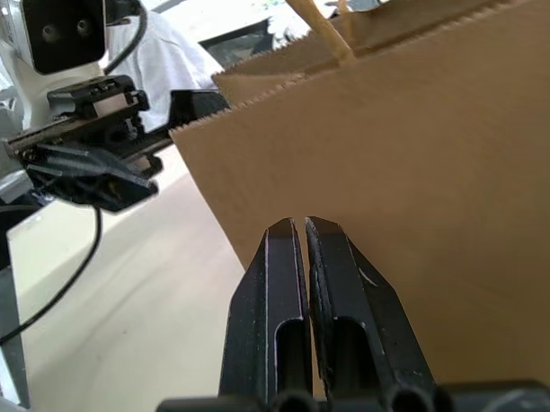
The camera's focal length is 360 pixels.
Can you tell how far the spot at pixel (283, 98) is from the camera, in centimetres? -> Depth: 9.3 cm.
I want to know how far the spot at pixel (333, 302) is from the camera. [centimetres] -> Roughly 6.5 cm.
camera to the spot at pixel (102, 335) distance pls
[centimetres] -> That's 26.5 cm.
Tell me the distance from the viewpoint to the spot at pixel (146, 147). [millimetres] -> It's roughly 193 mm from the lens.
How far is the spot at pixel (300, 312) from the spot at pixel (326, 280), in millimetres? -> approx 9 mm
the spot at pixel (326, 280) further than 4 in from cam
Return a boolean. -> false
